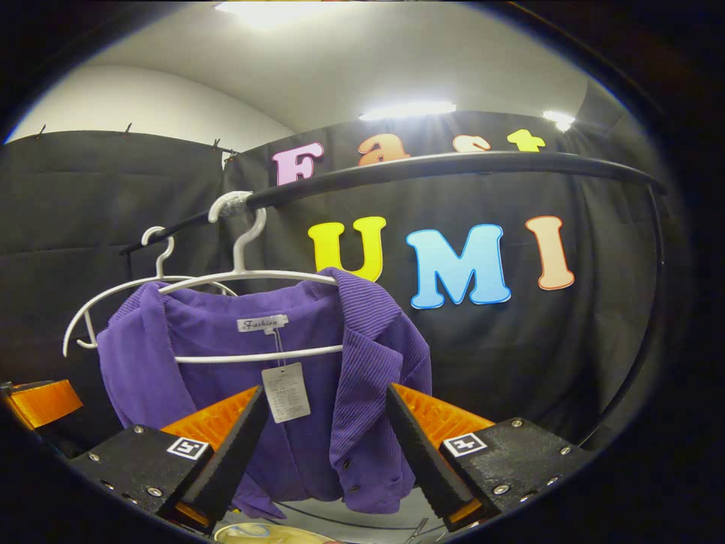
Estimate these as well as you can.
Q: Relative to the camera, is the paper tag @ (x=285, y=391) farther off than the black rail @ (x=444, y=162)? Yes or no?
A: Yes.
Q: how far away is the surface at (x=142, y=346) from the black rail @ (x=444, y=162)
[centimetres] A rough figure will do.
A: 33
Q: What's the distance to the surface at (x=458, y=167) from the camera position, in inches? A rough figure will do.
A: 6
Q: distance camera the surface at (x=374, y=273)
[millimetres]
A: 969
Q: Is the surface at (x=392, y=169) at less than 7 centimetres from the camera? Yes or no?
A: No.
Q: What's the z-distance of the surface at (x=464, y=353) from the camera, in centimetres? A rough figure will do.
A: 81
